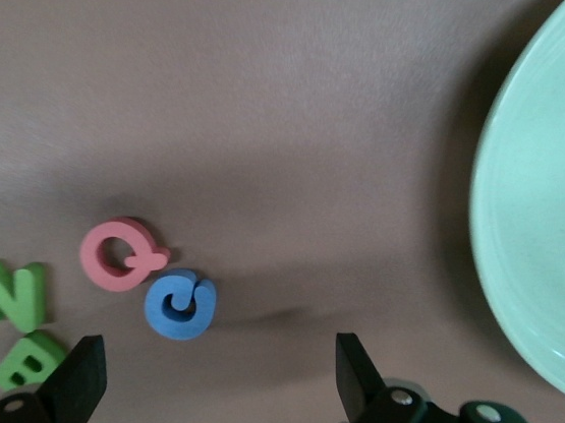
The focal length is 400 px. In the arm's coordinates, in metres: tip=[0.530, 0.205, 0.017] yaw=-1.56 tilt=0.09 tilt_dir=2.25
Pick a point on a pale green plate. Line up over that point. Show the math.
Pale green plate: at (528, 257)
Spot straight below the gripper: (226, 317)
Gap right in the image ≈ 0.131 m
Gap up in the image ≈ 0.033 m
Image right, in the arm's axes = (cos(yaw), sin(yaw)) = (cos(-1.56), sin(-1.56)) = (0.011, -1.000)
Image up, in the arm's axes = (-sin(yaw), cos(yaw)) = (1.000, 0.011)
Move = gap right · image right + gap up · image up = 0.131 · (0.011, -1.000) + 0.033 · (1.000, 0.011) = (0.034, -0.131) m
Target = tip + move = (0.530, 0.205) + (0.034, -0.131) = (0.564, 0.074) m
Length of the move = √(0.034² + (-0.131)²) = 0.135 m
Lined up before moving (within 0.02 m)? 0.135 ≥ 0.02, so no
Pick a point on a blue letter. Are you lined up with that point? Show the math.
Blue letter: at (180, 304)
Spot straight below the gripper: (226, 317)
Gap right in the image ≈ -0.020 m
Gap up in the image ≈ 0.010 m
Image right, in the arm's axes = (cos(yaw), sin(yaw)) = (cos(-1.56), sin(-1.56)) = (0.011, -1.000)
Image up, in the arm's axes = (-sin(yaw), cos(yaw)) = (1.000, 0.011)
Move = gap right · image right + gap up · image up = -0.020 · (0.011, -1.000) + 0.010 · (1.000, 0.011) = (0.010, 0.020) m
Target = tip + move = (0.530, 0.205) + (0.010, 0.020) = (0.540, 0.225) m
Length of the move = √(0.010² + 0.020²) = 0.022 m
Lined up (within 0.02 m)? 0.022 ≥ 0.02, so no
